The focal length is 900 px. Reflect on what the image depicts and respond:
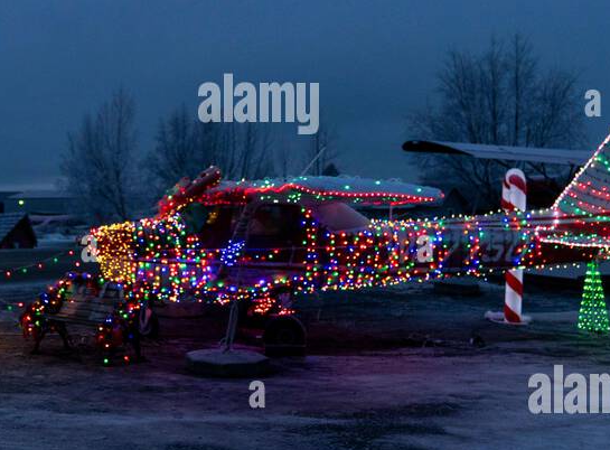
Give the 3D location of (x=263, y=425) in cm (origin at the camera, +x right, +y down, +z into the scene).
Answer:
(-41, 192, 879)

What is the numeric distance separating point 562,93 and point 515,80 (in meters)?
2.58

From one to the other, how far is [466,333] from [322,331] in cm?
258

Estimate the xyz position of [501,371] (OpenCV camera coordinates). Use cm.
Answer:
(258, 191, 1218)

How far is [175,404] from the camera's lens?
9.83 m

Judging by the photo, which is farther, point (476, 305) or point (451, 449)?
point (476, 305)

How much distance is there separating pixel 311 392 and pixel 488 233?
19.0 feet

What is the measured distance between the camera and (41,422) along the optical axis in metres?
8.83

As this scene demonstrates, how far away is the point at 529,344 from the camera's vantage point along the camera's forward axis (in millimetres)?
14808

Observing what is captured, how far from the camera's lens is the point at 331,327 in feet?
57.5

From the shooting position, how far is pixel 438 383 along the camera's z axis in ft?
37.0

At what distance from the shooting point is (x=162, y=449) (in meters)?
7.81

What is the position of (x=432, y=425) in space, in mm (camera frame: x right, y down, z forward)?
(1218, 1921, 8895)

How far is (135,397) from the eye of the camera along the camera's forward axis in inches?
400

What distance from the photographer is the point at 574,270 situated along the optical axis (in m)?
29.1

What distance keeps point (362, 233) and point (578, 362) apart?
3729 mm

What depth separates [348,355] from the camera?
13.8 metres

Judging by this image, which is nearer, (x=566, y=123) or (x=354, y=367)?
(x=354, y=367)

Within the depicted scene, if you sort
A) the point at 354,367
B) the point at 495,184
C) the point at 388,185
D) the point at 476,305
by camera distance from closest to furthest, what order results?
the point at 354,367, the point at 388,185, the point at 476,305, the point at 495,184

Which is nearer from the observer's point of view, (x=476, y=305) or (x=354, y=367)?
(x=354, y=367)

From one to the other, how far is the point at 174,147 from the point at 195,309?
3236cm

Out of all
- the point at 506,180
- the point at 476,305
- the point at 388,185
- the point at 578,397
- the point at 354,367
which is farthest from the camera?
the point at 476,305

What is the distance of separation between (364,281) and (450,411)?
5.27 metres
